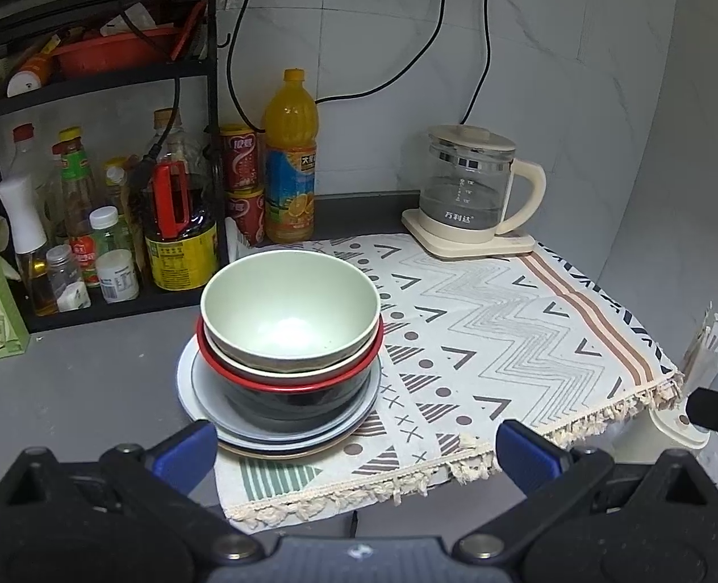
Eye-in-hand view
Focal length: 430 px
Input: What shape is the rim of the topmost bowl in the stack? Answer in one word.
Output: Round
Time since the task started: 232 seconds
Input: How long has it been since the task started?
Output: 232 seconds
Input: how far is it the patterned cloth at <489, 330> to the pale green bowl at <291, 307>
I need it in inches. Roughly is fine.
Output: 11 inches
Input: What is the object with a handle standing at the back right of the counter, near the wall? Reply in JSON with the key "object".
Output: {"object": "glass electric kettle"}
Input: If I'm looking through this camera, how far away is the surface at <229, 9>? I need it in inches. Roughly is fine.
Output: 20 inches
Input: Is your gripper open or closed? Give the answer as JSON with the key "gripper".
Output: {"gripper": "open"}
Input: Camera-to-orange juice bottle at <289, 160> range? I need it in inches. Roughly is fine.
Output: 24 inches
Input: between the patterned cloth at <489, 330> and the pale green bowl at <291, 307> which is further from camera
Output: the patterned cloth
